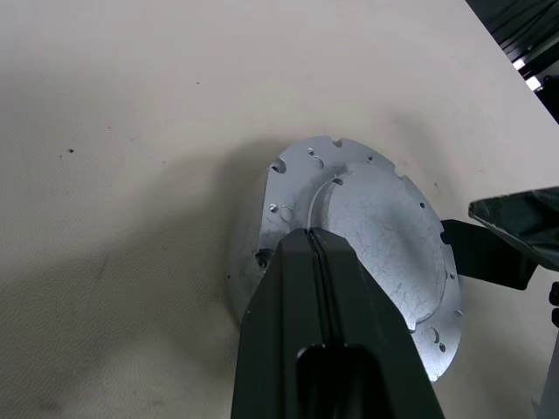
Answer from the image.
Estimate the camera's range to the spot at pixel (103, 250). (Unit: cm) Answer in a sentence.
From the lens, the spot at pixel (103, 250) is about 10.6 cm away.
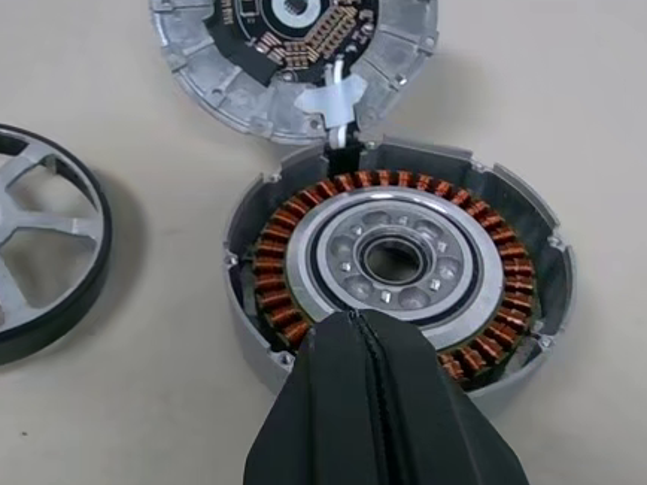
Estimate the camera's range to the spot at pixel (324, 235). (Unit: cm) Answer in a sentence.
From the lens, the spot at pixel (324, 235) is about 16.9 cm away.
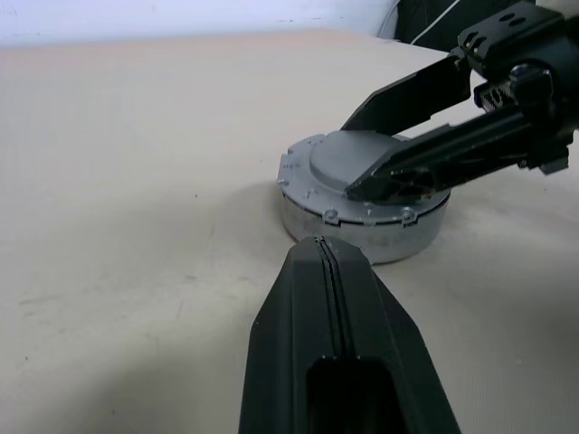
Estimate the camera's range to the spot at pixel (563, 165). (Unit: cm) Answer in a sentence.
From the lens, the spot at pixel (563, 165) is about 13.2 cm away.
